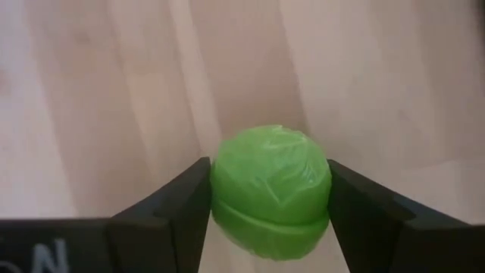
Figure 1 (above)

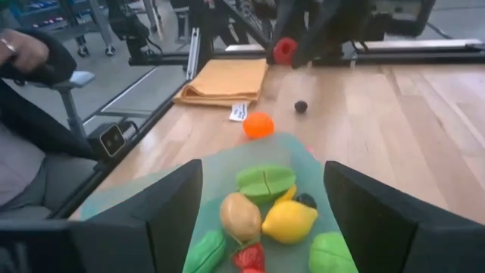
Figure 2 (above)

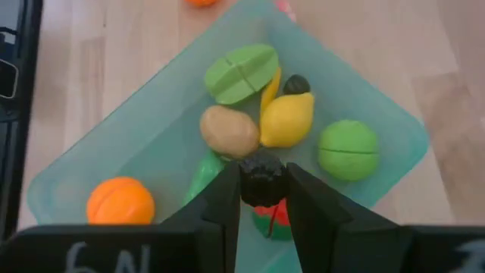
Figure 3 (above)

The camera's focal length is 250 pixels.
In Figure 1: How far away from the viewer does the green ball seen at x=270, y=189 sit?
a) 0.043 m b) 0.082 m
b) 0.082 m
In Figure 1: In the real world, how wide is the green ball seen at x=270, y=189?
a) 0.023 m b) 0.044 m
b) 0.044 m
